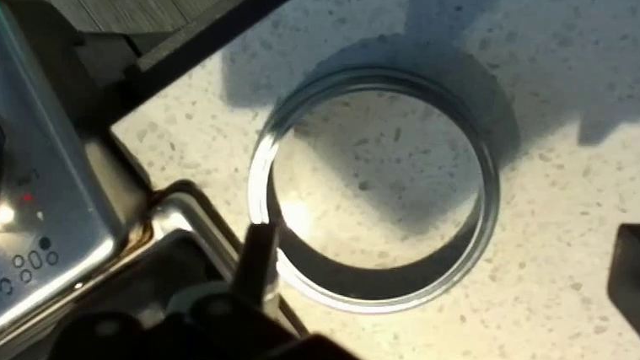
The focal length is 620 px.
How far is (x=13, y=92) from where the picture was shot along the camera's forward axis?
0.688ft

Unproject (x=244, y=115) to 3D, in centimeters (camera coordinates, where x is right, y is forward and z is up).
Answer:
(-2.7, 22.0, 2.3)

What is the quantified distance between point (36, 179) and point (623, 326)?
21.9 centimetres

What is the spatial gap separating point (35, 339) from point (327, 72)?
5.24 inches

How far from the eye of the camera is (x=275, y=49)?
0.702 feet

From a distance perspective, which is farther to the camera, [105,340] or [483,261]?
[483,261]

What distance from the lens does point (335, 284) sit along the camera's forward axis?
0.229 metres

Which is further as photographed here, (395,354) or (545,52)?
(395,354)

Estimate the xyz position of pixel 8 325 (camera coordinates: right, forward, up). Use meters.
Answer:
(-0.103, 0.206, -0.048)

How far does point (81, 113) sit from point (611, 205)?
0.629 ft

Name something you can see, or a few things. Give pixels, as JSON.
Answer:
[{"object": "metal jar ring", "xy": [489, 189]}]

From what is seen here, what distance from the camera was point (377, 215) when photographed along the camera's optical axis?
0.227 metres

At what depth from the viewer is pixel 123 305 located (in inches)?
7.78

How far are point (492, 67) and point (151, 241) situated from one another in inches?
5.23

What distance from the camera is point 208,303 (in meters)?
0.114

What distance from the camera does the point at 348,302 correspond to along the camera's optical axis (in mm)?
228

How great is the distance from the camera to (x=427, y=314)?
236 mm

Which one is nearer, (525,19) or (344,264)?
(525,19)
